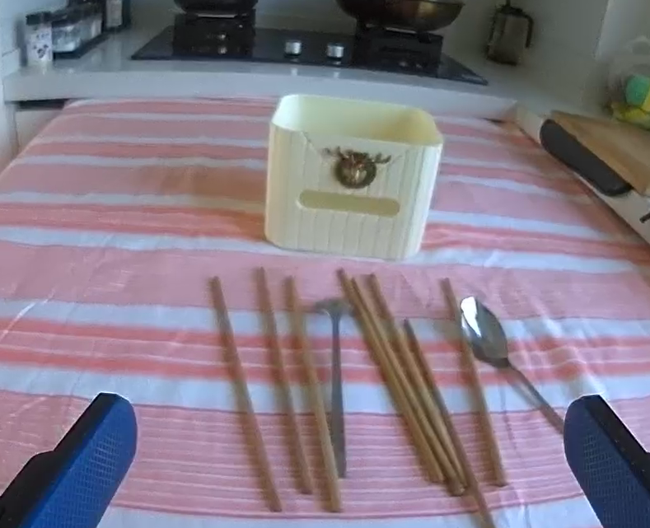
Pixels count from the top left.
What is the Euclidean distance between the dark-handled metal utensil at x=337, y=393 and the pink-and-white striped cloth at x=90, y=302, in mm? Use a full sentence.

Taking depth into account, the dark-handled metal utensil at x=337, y=393 and the pink-and-white striped cloth at x=90, y=302 are 225 millimetres apart.

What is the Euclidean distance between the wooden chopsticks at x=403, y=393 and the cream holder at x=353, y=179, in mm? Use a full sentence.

Taking depth into account, the wooden chopsticks at x=403, y=393 and the cream holder at x=353, y=179 are 201 millimetres apart.

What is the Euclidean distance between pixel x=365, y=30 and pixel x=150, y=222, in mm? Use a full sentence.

Taking depth into account, pixel x=365, y=30 and pixel x=150, y=222 are 827 millimetres apart.

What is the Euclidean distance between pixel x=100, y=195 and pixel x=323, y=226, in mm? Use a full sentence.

Taking depth into account, pixel x=100, y=195 and pixel x=323, y=226 are 272 millimetres apart.

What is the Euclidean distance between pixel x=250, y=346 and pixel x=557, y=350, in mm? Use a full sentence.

Taking depth into account, pixel x=250, y=346 and pixel x=557, y=350 are 267 millimetres apart.

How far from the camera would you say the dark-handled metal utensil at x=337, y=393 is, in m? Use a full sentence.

Measured from the camera, the dark-handled metal utensil at x=337, y=393 is 0.356 metres away.

